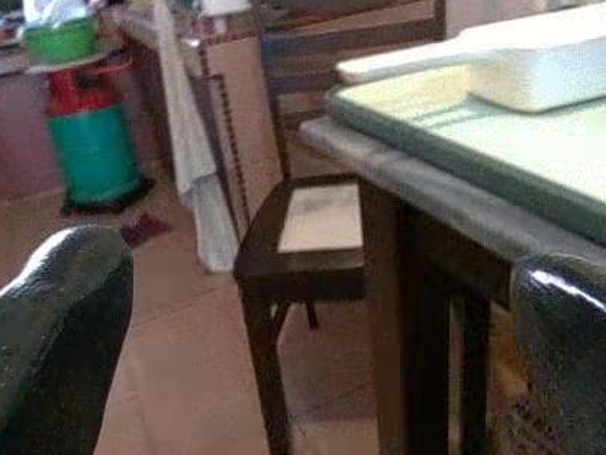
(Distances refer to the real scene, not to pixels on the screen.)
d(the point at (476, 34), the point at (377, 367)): 14.7 in
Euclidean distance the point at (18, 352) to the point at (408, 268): 20.1 in
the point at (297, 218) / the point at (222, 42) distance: 16.9 in
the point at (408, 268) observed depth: 21.9 in
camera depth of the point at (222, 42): 48.1 in
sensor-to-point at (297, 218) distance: 41.9 in
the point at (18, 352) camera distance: 2.5 in
